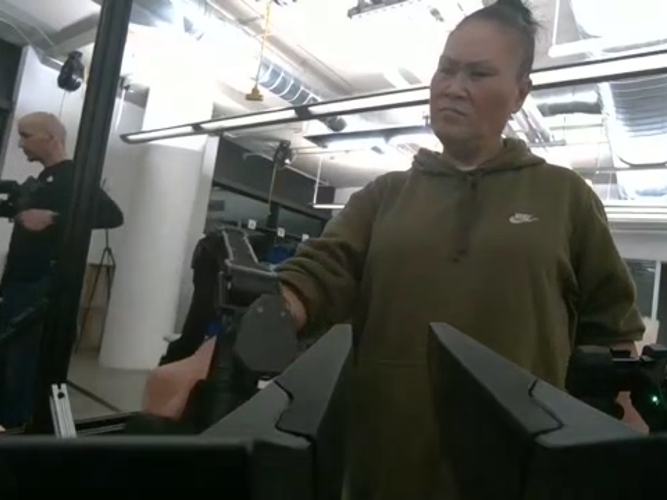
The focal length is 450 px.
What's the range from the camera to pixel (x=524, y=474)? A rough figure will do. 6 cm
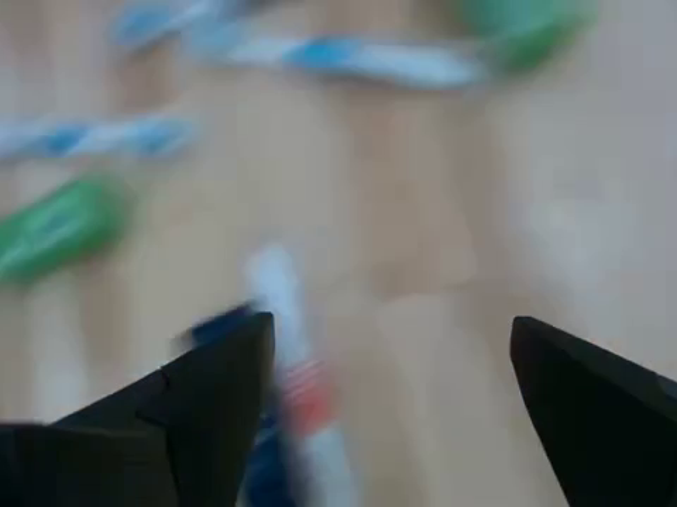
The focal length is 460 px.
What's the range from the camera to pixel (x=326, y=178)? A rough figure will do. 24 cm
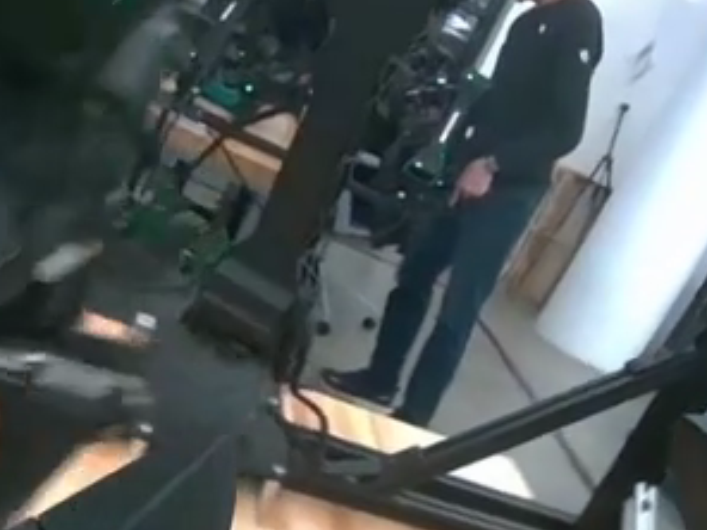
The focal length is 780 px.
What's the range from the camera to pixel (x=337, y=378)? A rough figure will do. 297 cm
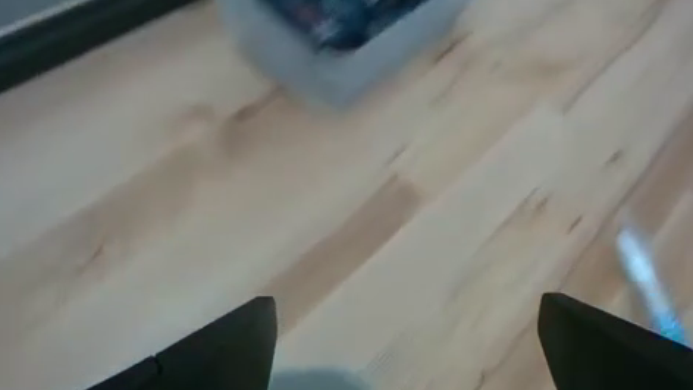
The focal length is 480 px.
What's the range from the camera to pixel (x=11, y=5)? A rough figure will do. 32 cm
